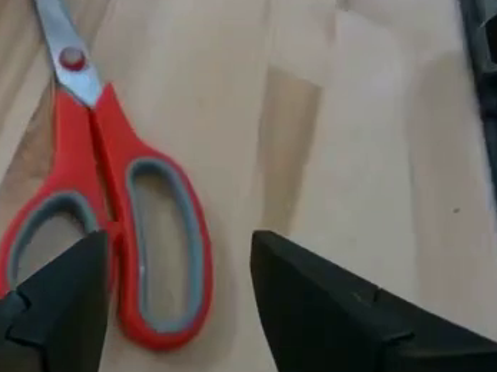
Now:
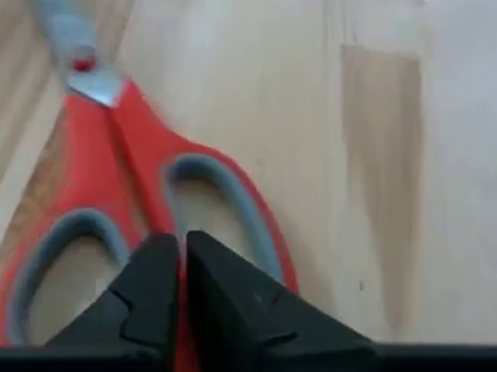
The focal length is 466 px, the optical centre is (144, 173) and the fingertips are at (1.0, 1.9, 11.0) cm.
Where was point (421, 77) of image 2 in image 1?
[319, 104]
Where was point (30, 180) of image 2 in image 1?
[19, 146]
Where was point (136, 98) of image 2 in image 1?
[112, 101]
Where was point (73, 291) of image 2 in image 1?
[52, 250]
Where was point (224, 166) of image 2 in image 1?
[174, 171]
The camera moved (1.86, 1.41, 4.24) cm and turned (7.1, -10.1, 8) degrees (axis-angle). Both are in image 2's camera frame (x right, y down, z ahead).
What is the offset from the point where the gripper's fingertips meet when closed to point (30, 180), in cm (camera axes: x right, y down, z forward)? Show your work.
Same point in image 1: (19, 146)
Lens distortion: small
Corrected for the turn = (19, 146) rotated by (-7.1, 10.1, -8) degrees = (105, 215)
Parallax in x = 105 − 30 = 75 px
Pixels from centre = 105 − 144 = -39 px
Depth = (focal length × move right − pixels from centre × move ahead) ÷ parallax = (466 × 1.86 − (-39) × 4.24) ÷ 75 = (866.76 − (-165.36)) ÷ 75 = 1032.12 ÷ 75 = 13.8 cm
Right of the camera = (x − centre x) × depth ÷ focal length = (30 − 144) × 13.8 ÷ 466 = -3.4 cm
Down from the camera = (y − centre y) × depth ÷ focal length = (180 − 173) × 13.8 ÷ 466 = 0.2 cm
Offset = (right, down, depth) − fingertips = (-3.4, 0.2, 13.8) − (1.0, 1.9, 11.0) = (-4.4, -1.7, 2.8) cm
Between the fingers? no
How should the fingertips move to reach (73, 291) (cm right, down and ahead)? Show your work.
Same point in image 1: (52, 250)
Lens distortion: small
Corrected for the turn = (52, 250) rotated by (-7.1, 10.1, -8) degrees = (149, 316)
Parallax in x = 149 − 73 = 76 px
Pixels from centre = 149 − 144 = 5 px
Depth = (focal length × move right − pixels from centre × move ahead) ÷ parallax = (466 × 1.86 − 5 × 4.24) ÷ 76 = (866.76 − 21.2) ÷ 76 = 845.56 ÷ 76 = 11.1 cm
Right of the camera = (x − centre x) × depth ÷ focal length = (73 − 144) × 11.1 ÷ 466 = -1.7 cm
Down from the camera = (y − centre y) × depth ÷ focal length = (291 − 173) × 11.1 ÷ 466 = 2.8 cm
Offset = (right, down, depth) − fingertips = (-1.7, 2.8, 11.1) − (1.0, 1.9, 11.0) = (-2.7, 0.9, 0.1) cm
Between the fingers? maybe
